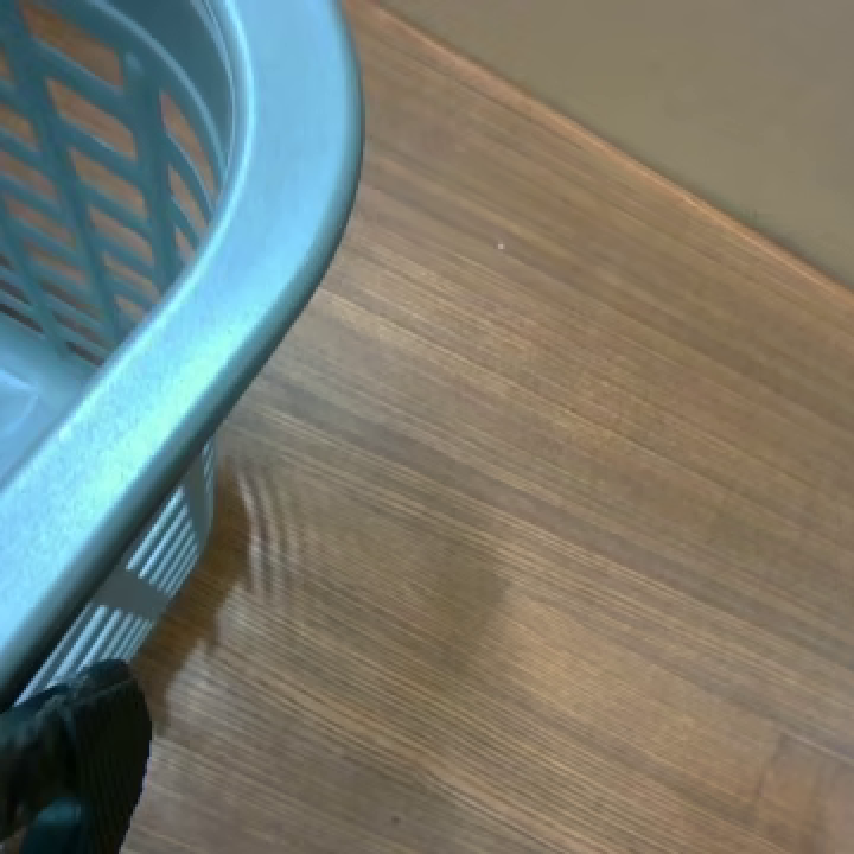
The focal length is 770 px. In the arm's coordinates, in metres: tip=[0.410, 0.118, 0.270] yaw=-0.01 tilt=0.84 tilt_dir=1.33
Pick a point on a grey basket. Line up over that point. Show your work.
Grey basket: at (17, 378)
Where the gripper would land: (374, 708)
Offset right in the image ≈ -0.173 m
Offset up in the image ≈ 0.140 m
Image right, in the arm's axes = (cos(yaw), sin(yaw)) = (cos(-0.01), sin(-0.01)) = (1.000, -0.010)
Image up, in the arm's axes = (-sin(yaw), cos(yaw)) = (0.010, 1.000)
Move = offset right × image right + offset up × image up = -0.173 × (1.000, -0.010) + 0.140 × (0.010, 1.000) = (-0.172, 0.142) m
New position = tip + move = (0.410, 0.118) + (-0.172, 0.142) = (0.238, 0.260) m
Length of the move = √((-0.172)² + 0.142²) = 0.223 m
Lined up before moving (within 0.02 m)? 0.223 ≥ 0.02, so no
